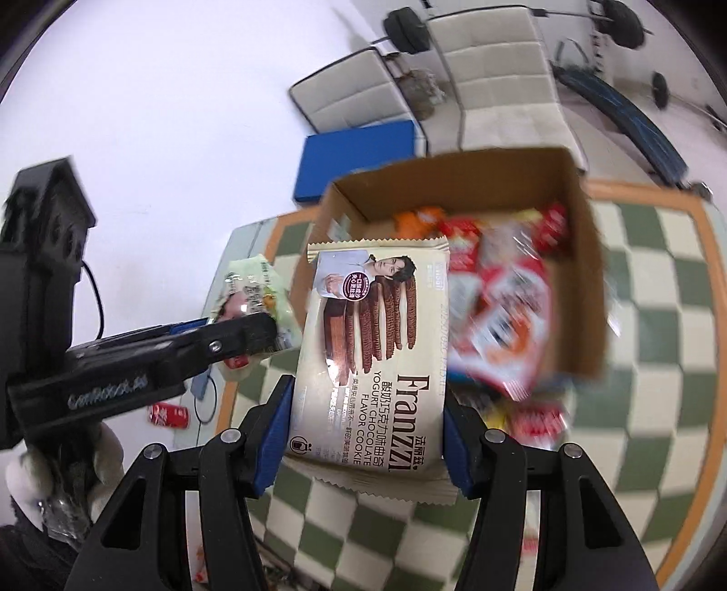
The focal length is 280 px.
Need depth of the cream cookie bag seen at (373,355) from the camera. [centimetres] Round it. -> 12
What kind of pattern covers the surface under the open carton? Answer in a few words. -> A green and white checkered pattern
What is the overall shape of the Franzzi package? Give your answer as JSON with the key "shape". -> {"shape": "rectangular"}
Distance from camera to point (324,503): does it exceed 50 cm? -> no
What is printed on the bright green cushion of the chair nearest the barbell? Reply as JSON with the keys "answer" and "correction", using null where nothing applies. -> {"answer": null, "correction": "The chair nearest the barbell is white or cream, not bright green, and no print is visible on it."}
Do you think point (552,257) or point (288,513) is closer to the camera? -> point (552,257)
